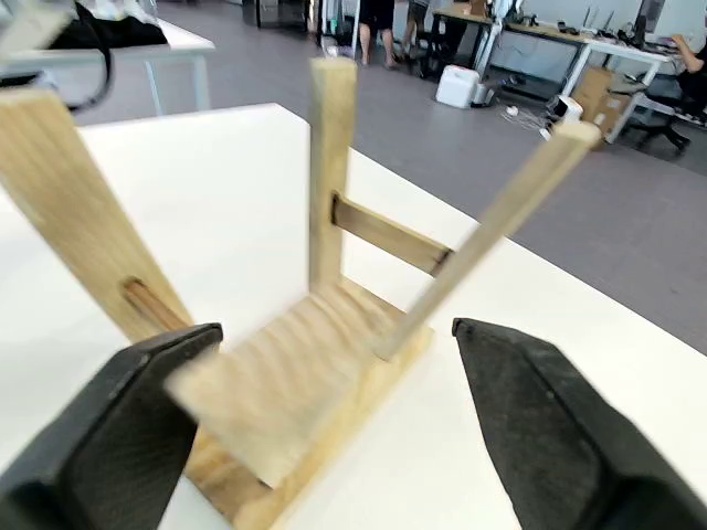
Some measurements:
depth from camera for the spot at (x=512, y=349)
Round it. Looks like 7 centimetres.
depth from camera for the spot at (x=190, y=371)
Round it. Looks like 8 centimetres.
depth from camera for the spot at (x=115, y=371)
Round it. Looks like 6 centimetres.
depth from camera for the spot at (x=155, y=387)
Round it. Looks like 7 centimetres.
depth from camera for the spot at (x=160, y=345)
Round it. Looks like 7 centimetres.
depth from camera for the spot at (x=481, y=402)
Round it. Looks like 9 centimetres.
